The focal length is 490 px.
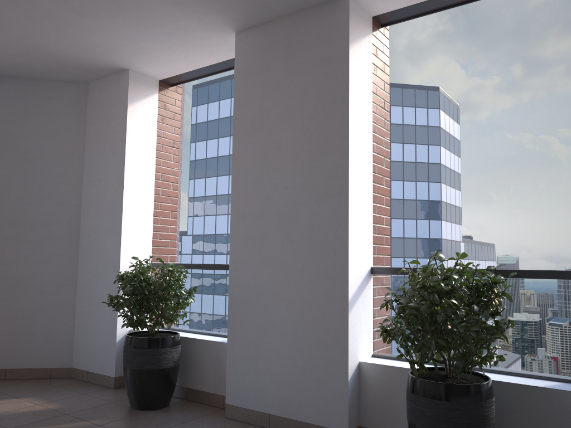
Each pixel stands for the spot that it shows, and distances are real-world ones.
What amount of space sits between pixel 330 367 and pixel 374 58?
7.15 feet

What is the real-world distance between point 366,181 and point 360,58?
0.84 meters

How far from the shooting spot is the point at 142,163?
4682 mm

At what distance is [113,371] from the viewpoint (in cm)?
435

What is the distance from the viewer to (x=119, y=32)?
388 cm

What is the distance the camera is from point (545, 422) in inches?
100

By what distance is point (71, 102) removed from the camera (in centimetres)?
494

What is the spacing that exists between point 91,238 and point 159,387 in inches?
67.9

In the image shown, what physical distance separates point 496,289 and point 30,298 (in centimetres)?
415

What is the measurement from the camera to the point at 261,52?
3686 millimetres

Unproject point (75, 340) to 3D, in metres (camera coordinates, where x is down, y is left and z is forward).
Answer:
(1.21, 2.00, 4.71)

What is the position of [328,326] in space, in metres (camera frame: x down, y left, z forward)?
(0.72, -0.28, 3.15)

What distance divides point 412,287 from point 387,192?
134 centimetres

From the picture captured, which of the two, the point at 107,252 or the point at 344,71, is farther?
the point at 107,252

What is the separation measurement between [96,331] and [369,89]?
322 centimetres

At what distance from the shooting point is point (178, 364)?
386cm

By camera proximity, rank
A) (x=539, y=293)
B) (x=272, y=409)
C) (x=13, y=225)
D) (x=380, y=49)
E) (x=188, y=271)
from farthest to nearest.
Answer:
(x=13, y=225), (x=188, y=271), (x=380, y=49), (x=272, y=409), (x=539, y=293)

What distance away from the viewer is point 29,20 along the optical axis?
12.2 ft

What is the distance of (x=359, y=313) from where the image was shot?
10.5 feet

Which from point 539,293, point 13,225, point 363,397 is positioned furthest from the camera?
point 13,225

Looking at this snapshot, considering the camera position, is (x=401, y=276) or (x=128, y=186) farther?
(x=128, y=186)

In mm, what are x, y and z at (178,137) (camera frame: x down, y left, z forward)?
(-782, 1097, 5078)

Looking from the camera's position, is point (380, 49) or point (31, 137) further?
point (31, 137)
